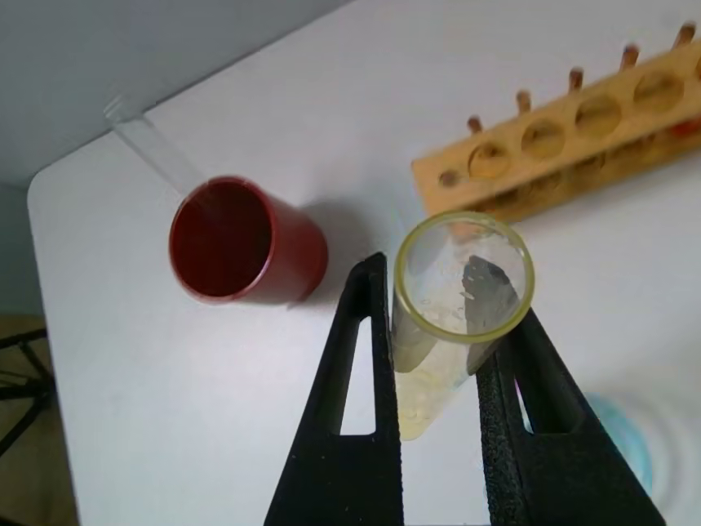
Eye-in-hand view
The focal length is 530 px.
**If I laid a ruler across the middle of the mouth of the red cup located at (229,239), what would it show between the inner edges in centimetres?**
7.6

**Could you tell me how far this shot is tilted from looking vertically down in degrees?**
24

